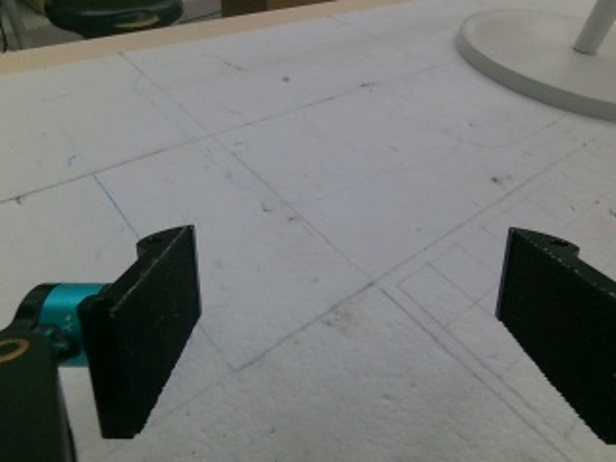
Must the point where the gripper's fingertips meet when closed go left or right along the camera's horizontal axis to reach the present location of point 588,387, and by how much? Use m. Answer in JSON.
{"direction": "right", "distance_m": 0.039}

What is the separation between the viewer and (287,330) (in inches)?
5.83

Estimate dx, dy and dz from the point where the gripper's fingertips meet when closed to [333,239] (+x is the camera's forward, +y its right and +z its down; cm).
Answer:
(6.9, 0.2, -0.4)

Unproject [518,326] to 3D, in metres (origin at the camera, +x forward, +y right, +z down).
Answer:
(0.094, 0.048, 0.022)

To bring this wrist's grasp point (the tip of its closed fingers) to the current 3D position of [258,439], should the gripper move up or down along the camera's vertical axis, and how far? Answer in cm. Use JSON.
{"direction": "down", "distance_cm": 5.3}

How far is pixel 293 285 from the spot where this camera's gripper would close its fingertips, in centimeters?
5.3

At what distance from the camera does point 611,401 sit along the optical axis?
67 millimetres

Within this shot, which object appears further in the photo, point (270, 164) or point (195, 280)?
point (270, 164)

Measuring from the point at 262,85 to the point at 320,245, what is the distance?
0.493 ft

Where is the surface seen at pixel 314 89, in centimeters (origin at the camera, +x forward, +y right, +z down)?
(28.3, 0.5, -9.6)

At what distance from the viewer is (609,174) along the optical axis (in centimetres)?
23.9

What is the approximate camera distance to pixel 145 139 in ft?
0.736

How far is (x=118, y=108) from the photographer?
244mm

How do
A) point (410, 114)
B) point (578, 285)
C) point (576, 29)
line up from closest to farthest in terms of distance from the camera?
1. point (578, 285)
2. point (410, 114)
3. point (576, 29)

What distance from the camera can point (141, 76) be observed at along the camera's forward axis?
0.909ft

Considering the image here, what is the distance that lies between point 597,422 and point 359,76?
27.8cm

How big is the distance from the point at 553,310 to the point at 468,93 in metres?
0.255

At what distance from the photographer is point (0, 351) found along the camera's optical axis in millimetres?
61

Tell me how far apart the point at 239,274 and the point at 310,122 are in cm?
12.4

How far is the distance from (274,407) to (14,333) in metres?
0.082

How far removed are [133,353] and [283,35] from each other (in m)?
0.335

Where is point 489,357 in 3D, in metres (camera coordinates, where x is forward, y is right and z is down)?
(0.147, 0.064, 0.045)

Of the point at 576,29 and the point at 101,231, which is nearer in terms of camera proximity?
the point at 101,231

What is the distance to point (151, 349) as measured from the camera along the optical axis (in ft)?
0.252

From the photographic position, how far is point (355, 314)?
15.5 cm

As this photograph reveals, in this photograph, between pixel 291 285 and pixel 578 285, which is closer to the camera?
pixel 578 285

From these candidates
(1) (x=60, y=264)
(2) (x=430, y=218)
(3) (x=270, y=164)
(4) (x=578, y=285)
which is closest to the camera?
(4) (x=578, y=285)
